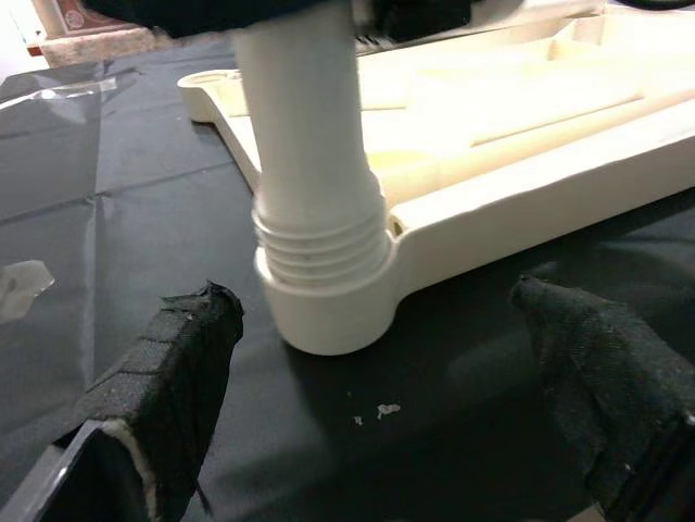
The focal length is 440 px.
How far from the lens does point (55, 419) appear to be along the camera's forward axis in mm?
166

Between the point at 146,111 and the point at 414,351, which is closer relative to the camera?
the point at 414,351

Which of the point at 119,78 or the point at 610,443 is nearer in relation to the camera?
the point at 610,443

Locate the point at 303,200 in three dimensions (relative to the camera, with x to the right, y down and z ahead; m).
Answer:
(-0.014, -0.018, 0.132)

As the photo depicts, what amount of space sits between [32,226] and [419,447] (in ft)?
0.95

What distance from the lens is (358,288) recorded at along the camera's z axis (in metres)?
0.15

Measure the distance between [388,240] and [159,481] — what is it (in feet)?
0.33

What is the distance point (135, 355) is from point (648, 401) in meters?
0.08

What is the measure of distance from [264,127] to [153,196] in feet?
0.72

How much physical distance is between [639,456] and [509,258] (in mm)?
152

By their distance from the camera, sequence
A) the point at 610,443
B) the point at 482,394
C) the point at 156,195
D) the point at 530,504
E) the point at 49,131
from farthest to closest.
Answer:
the point at 49,131
the point at 156,195
the point at 482,394
the point at 530,504
the point at 610,443

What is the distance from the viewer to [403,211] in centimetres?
15.9

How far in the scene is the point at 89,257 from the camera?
0.841ft

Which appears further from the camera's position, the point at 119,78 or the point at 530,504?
the point at 119,78

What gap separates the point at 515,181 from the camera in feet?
0.54

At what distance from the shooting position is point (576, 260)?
0.670ft

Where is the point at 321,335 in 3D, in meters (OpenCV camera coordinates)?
(-0.011, 0.027, 0.164)

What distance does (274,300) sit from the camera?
0.16 metres

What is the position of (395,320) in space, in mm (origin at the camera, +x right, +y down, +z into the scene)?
(19, 24, 188)

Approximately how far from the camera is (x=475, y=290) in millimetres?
195

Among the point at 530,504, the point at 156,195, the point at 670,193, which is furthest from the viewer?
the point at 156,195

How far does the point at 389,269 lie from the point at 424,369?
0.142 ft

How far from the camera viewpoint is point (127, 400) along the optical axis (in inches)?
2.43
